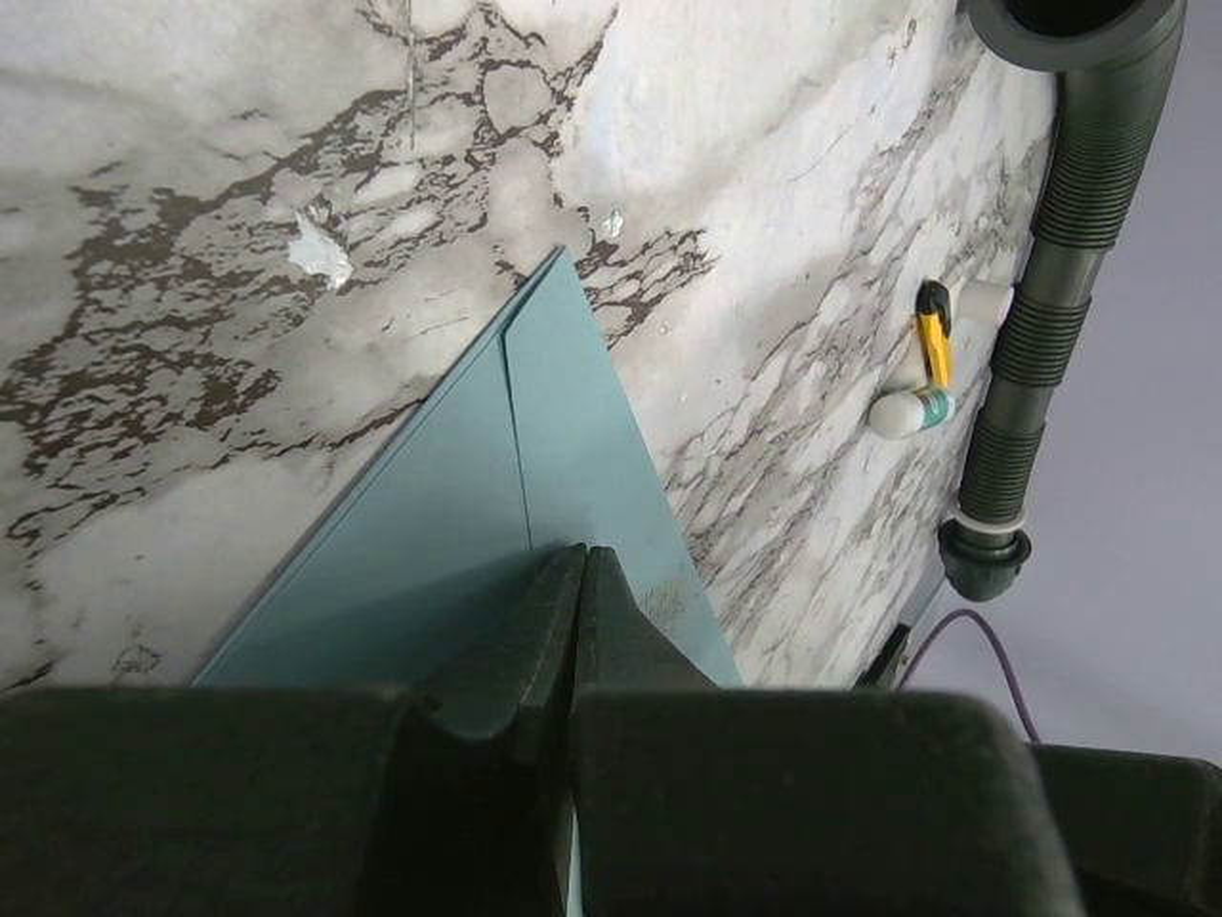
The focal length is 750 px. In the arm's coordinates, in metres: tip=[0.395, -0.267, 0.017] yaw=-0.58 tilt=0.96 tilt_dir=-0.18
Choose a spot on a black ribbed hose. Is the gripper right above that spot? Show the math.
Black ribbed hose: at (1110, 52)
Spot straight below the gripper: (566, 554)
Error right in the image ≈ 0.184 m
Error up in the image ≈ 0.085 m
Image right, in the arm's axes = (cos(yaw), sin(yaw)) = (cos(-0.58), sin(-0.58)) = (0.836, -0.548)
Image up, in the arm's axes = (-sin(yaw), cos(yaw)) = (0.548, 0.836)
Move = error right * image right + error up * image up = 0.184 * (0.836, -0.548) + 0.085 * (0.548, 0.836) = (0.200, -0.030) m
Target = tip + move = (0.395, -0.267) + (0.200, -0.030) = (0.595, -0.297) m
Distance to move = sqrt(0.200^2 + (-0.030)^2) = 0.202 m
Lined up (within 0.02 m)? 0.202 >= 0.02, so no
